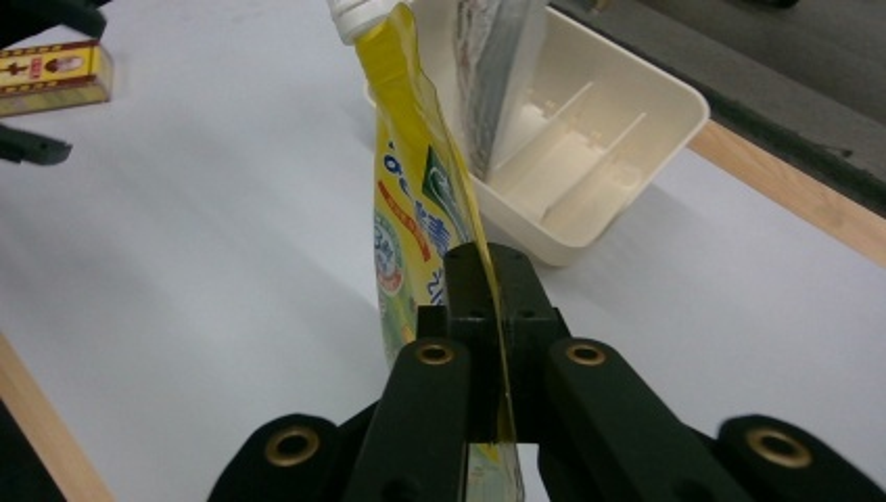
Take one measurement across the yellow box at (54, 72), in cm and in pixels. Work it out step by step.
True size ≈ 5.8 cm
Endpoints: (51, 46), (58, 107)
Apparent size = √((58 - 51)² + (107 - 46)²) = 61 px
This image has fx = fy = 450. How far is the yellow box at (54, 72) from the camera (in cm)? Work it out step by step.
Depth = focal length · true size / apparent size = 450 · 5.8 / 61 = 42.8 cm
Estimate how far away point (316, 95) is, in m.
0.430
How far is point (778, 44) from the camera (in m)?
1.364
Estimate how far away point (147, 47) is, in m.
0.455
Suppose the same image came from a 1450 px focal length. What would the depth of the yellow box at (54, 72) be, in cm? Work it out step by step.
Depth = focal length · true size / apparent size = 1450 · 5.8 / 61 = 137.9 cm
